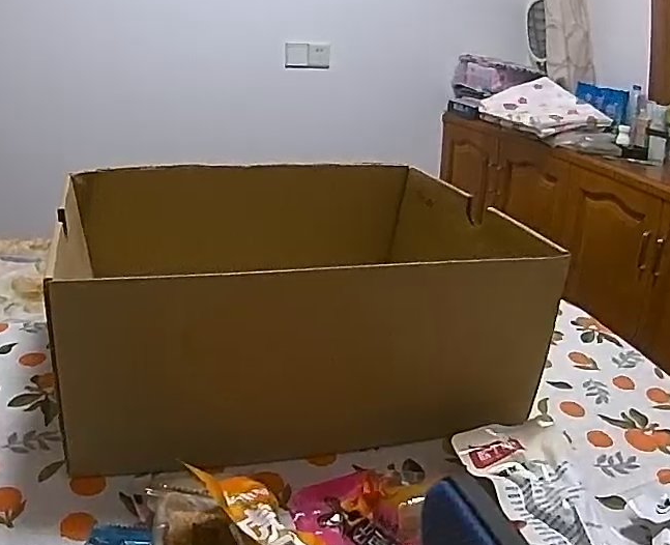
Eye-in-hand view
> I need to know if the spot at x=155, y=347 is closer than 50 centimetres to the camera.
Yes.
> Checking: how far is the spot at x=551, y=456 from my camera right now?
~34.9 centimetres.
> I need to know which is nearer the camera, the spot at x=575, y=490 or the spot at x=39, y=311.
The spot at x=575, y=490.
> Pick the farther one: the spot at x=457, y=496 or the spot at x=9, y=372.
The spot at x=9, y=372.
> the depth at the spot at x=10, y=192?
~199.0 centimetres.
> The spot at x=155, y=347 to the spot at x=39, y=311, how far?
~94.7 centimetres.
